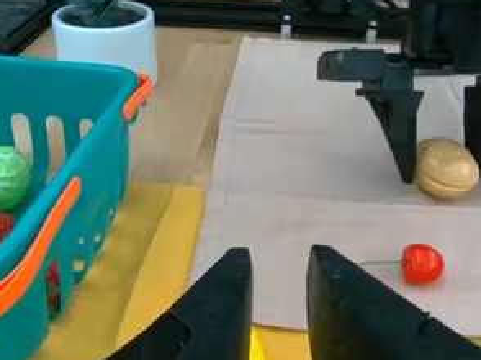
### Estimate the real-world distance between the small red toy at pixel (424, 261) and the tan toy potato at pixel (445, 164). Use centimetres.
9.6cm

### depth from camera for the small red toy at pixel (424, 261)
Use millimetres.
315mm

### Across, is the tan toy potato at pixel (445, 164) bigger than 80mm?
no

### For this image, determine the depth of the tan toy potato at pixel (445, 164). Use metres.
0.379m

